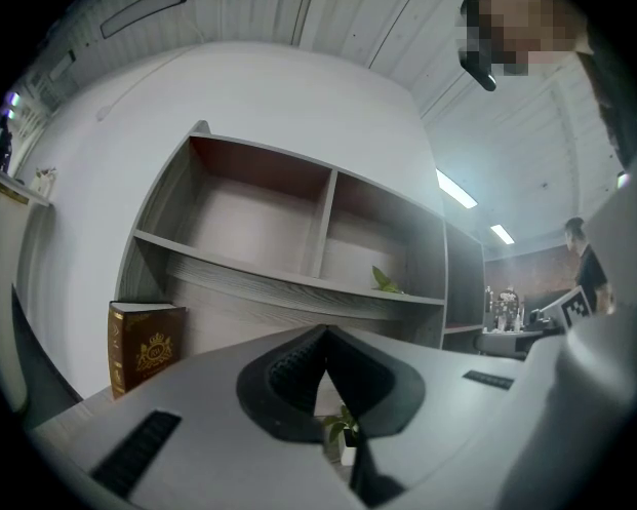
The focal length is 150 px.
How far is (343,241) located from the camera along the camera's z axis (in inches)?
15.38

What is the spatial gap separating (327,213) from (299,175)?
0.123m

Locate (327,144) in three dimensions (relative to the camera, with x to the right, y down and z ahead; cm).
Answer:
(2.9, -36.9, 44.7)

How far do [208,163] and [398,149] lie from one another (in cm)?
70.7

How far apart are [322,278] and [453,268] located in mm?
514

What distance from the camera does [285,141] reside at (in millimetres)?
408

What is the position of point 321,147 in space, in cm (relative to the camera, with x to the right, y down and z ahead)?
(0.8, -34.8, 43.8)

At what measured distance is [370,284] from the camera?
1.271 feet

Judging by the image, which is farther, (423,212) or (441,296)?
(423,212)

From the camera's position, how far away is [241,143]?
0.745 ft

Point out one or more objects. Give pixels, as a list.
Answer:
- brown book (145, 347)
- flowers (340, 428)

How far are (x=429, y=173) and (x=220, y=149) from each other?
0.811 m

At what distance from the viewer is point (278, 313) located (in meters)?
0.317

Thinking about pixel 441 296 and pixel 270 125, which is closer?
pixel 441 296

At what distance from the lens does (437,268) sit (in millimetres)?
321

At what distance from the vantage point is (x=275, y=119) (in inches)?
16.44

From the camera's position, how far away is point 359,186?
0.296 meters

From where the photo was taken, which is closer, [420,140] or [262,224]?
[262,224]
